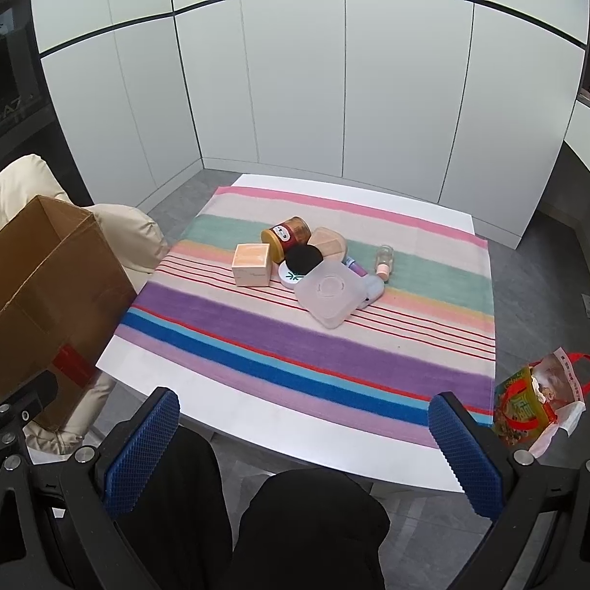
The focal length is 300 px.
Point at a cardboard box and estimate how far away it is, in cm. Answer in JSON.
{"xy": [253, 263], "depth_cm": 42.0}
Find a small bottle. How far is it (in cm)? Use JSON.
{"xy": [385, 254], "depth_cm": 45.2}
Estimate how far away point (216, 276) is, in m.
0.47
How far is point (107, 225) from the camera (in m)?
0.51
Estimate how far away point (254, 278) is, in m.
0.44
